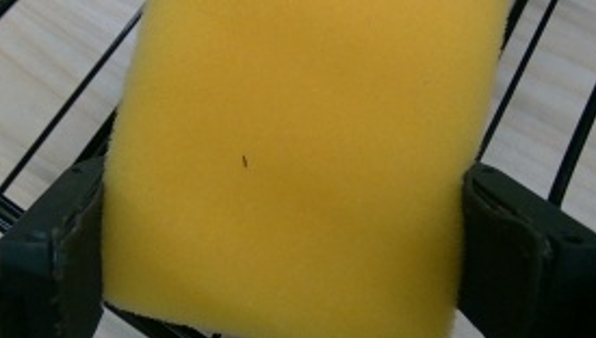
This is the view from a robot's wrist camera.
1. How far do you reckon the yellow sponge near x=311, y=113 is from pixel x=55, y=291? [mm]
52 millimetres
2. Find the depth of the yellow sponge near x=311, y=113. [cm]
8.7 centimetres
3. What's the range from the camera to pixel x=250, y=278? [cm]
8.7 centimetres
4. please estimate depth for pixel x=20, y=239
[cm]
6.1 centimetres
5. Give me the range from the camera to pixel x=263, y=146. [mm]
86 millimetres
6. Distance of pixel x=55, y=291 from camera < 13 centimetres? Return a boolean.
true
